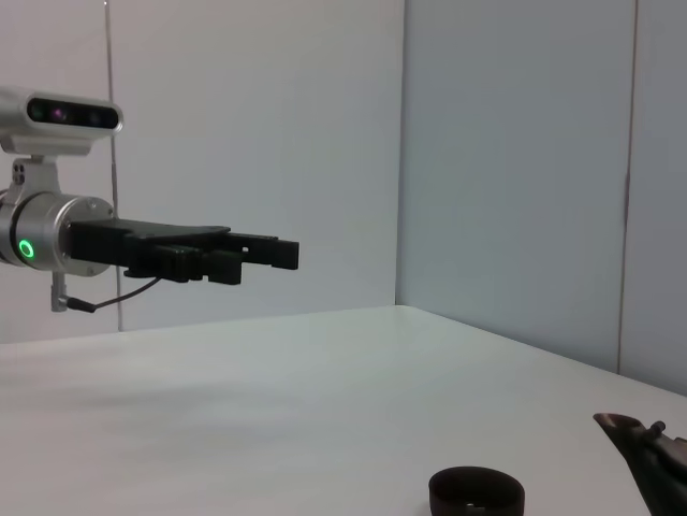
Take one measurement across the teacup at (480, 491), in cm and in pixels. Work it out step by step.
Physical size ≈ 5.0 cm
Edge pixels: (429, 491), (524, 491)
Size in pixels = 524 − 429 = 95 px
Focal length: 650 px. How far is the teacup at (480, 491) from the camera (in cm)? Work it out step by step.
Distance = focal length × physical size / size in pixels = 650 × 5.0 / 95 = 34.2 cm
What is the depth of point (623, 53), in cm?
64.1
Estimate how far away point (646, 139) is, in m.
0.627
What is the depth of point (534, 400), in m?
0.578
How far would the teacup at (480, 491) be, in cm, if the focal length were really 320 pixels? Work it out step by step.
Distance = focal length × physical size / size in pixels = 320 × 5.0 / 95 = 16.8 cm
